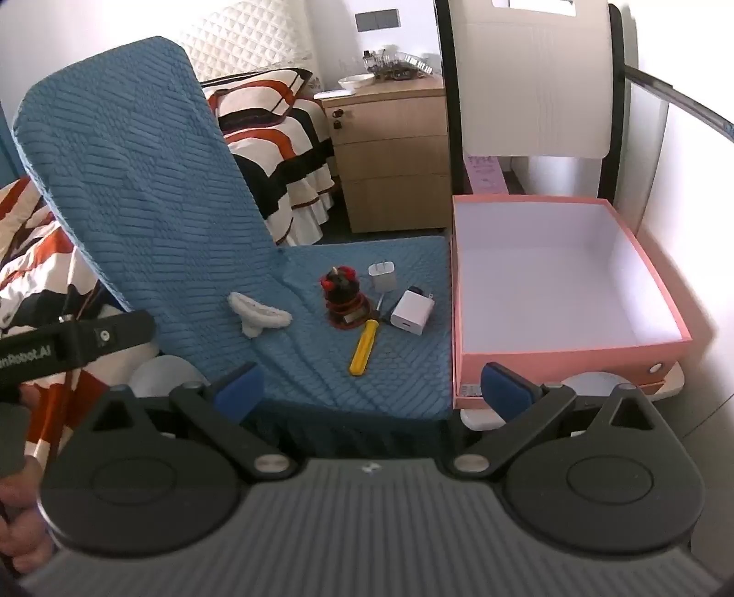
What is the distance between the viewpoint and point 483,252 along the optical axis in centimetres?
62.5

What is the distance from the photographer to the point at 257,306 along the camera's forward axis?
1.835ft

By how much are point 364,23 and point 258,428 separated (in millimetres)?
1479

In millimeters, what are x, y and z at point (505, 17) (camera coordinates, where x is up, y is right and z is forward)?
(427, 209, 385)

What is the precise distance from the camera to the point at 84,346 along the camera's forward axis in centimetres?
11.2

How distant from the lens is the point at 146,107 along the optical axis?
14.76 inches

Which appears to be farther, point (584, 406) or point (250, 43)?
point (250, 43)

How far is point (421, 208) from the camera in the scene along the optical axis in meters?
1.271

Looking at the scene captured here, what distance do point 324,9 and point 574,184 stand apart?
1194 millimetres

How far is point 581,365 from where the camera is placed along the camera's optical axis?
323mm

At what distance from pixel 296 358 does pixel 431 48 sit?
1350mm

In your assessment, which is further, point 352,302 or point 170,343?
point 352,302

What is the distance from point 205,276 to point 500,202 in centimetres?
51.7

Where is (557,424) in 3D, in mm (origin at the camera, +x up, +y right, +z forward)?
(-34, 45, 70)

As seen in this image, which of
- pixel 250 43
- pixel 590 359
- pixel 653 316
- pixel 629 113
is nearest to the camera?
pixel 590 359

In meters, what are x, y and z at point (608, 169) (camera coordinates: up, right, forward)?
(0.226, 0.454, 0.519)

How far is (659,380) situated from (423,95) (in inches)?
38.92

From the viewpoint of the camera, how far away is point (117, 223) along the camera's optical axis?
1.129ft

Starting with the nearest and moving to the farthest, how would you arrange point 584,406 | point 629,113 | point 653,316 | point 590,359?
point 584,406 < point 590,359 < point 653,316 < point 629,113

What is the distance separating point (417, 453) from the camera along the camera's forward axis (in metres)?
0.472

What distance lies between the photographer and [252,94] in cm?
96.8

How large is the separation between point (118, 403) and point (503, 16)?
0.621m
